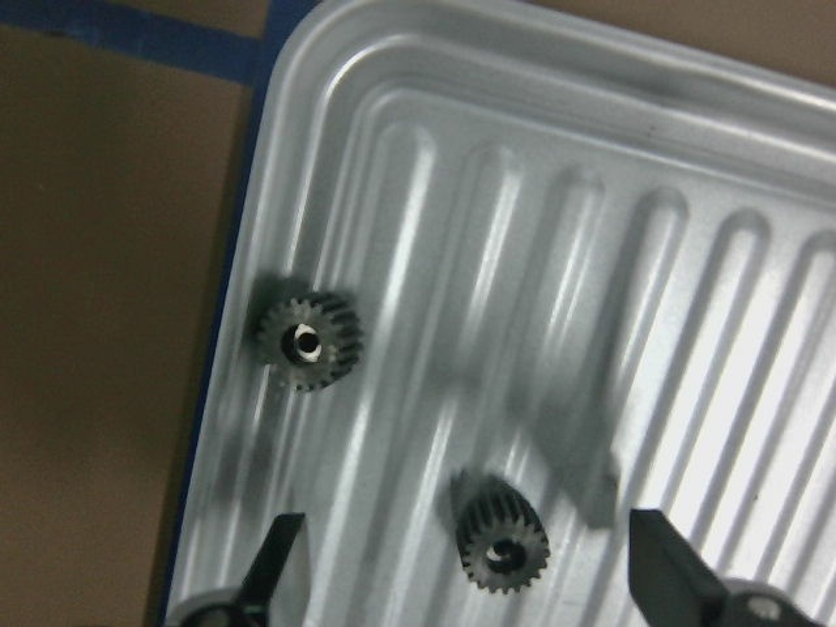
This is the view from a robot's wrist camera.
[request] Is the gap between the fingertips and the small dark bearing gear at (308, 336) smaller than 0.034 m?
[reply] no
